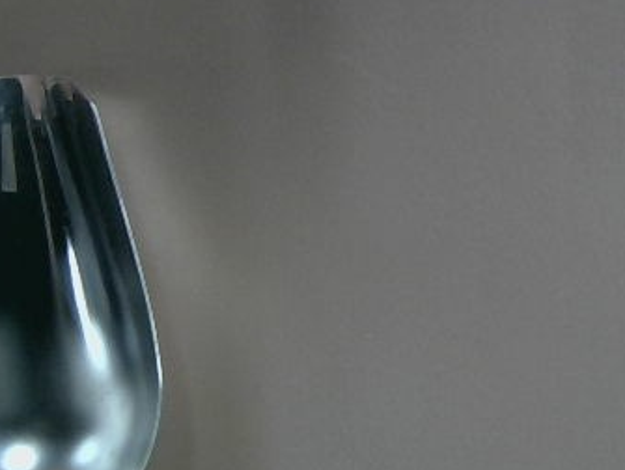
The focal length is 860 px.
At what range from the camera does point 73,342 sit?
274 millimetres

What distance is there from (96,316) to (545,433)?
151 mm

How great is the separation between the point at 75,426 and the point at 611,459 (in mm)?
174

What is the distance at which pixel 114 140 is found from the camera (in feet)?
0.94

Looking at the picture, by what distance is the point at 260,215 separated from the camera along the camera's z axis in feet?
0.94

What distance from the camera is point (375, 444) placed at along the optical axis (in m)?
0.29

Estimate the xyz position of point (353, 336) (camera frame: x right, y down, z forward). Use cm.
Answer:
(1.4, 3.4, 28.9)

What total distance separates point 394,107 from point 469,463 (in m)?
0.12

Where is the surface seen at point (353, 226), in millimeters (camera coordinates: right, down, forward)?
(14, -3, 285)

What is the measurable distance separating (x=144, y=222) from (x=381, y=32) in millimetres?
100

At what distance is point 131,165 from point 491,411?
0.474 ft

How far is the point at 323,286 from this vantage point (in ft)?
0.94

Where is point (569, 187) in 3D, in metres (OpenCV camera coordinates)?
(0.085, -0.016, 0.278)

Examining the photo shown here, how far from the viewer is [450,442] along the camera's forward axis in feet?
0.96

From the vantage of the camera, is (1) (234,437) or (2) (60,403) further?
(1) (234,437)

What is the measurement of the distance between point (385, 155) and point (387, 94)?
0.066ft

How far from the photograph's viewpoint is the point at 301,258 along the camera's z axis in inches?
11.32

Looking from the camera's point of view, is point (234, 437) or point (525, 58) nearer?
point (525, 58)

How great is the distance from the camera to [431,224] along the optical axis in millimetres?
283

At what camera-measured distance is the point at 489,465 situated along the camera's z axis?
292 millimetres
